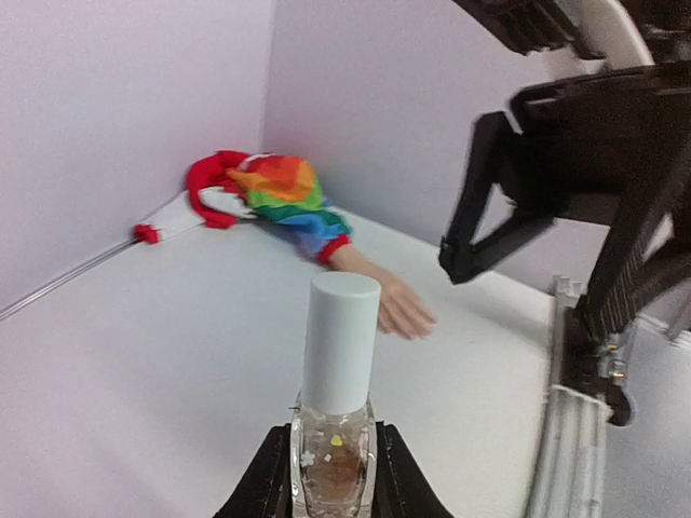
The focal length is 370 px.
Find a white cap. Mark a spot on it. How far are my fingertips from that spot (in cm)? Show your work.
Where the fingertips would meet: pixel (337, 438), depth: about 9.4 cm
White cap: pixel (343, 299), depth: about 7.4 cm
Ahead = object depth - fingertip depth = 7.4 - 9.4 = -2.0 cm
Right of the fingertips: about 0.1 cm
Down from the fingertips: about -4.2 cm
Distance = sqrt(ahead^2 + right^2 + down^2) = sqrt((-2.0)^2 + 0.1^2 + (-4.2)^2) = 4.7 cm
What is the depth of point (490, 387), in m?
0.438
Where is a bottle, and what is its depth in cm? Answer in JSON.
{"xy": [335, 426], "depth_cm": 7.9}
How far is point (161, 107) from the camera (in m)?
0.583
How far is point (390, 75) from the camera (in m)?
0.662
